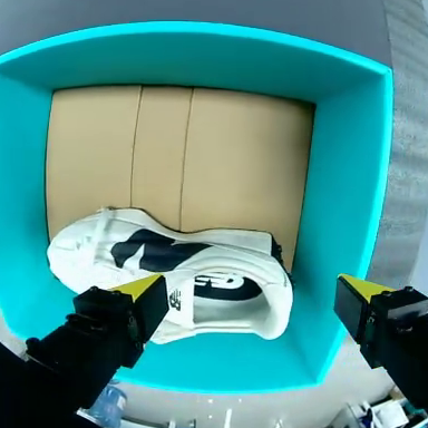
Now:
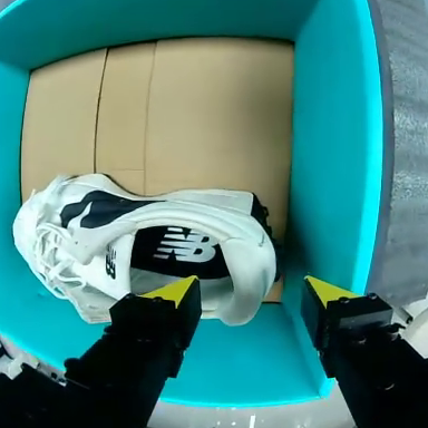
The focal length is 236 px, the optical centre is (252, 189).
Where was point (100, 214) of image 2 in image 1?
[157, 257]
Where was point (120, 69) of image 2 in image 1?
[157, 109]
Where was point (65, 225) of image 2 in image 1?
[120, 264]
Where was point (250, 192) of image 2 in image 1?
[268, 233]
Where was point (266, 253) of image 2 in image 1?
[289, 289]
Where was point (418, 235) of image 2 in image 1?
[395, 263]
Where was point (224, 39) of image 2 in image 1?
[256, 95]
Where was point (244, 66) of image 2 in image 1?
[271, 122]
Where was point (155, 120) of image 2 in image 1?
[191, 166]
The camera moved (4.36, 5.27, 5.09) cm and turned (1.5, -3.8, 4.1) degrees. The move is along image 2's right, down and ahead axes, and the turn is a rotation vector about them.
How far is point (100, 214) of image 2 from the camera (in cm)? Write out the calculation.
Match in image 1: (157, 257)
Lens distortion: too large to triangulate
Depth ≈ 14.6 cm
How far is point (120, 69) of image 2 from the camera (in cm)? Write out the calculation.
Match in image 1: (157, 109)
Lens distortion: too large to triangulate
Depth ≈ 20.2 cm
